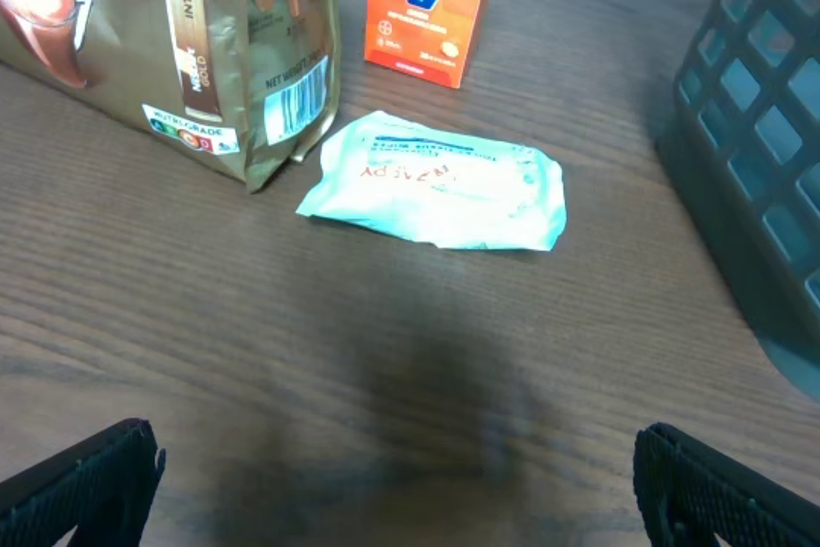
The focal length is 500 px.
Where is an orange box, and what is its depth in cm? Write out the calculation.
Pixel: (419, 31)
Edges: (365, 44), (474, 44)
Span in the image = 474 - 365 = 109 px
Physical span ~ 7.1 cm
Depth = focal length * physical span / span in the image = 500 * 7.1 / 109 = 32.6 cm
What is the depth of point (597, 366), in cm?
22.2
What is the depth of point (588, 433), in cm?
20.4
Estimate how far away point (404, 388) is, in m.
0.207
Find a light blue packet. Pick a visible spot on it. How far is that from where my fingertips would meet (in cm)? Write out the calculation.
Where the fingertips would meet: pixel (390, 449), depth ~ 9.5 cm
Light blue packet: pixel (454, 190), depth ~ 23.4 cm
Forward = object depth - fingertip depth = 23.4 - 9.5 = 13.9 cm
Right of the fingertips ~ 2.9 cm
Down from the fingertips ~ -7.4 cm
Distance = sqrt(forward**2 + right**2 + down**2) = sqrt(13.9**2 + 2.9**2 + (-7.4)**2) = 16.0 cm
